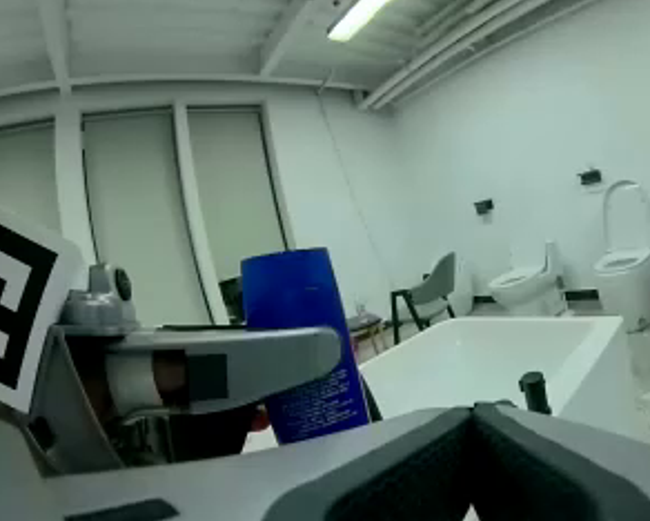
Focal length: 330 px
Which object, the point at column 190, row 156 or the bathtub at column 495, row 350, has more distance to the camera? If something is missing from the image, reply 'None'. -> Probably the point at column 190, row 156.
